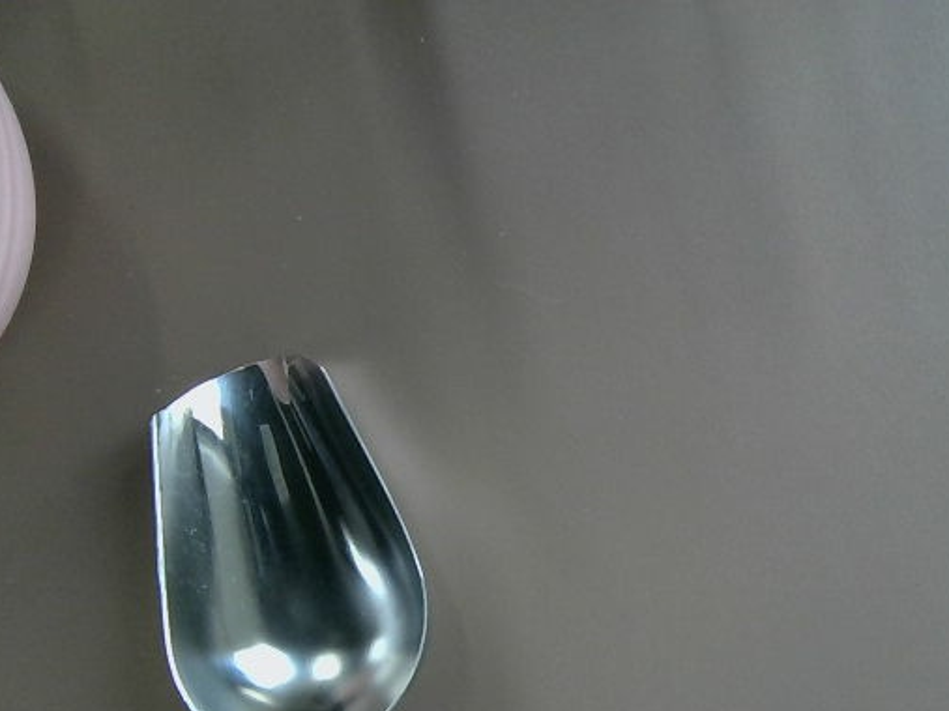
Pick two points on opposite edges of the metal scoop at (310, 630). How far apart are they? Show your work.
Actual span ≈ 9.7 cm
Endpoints: (167, 644), (426, 620)
Span in pixels = sqrt((426 - 167)^2 + (644 - 620)^2) = 260 px
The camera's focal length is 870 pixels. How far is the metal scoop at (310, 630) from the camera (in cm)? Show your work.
Distance from the camera = focal length * actual span / span in pixels = 870 * 9.7 / 260 = 32.5 cm
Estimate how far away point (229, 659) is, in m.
0.326
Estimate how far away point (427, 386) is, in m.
0.353
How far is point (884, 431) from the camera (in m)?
0.352
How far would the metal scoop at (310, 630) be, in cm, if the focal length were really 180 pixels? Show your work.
Distance from the camera = focal length * actual span / span in pixels = 180 * 9.7 / 260 = 6.7 cm
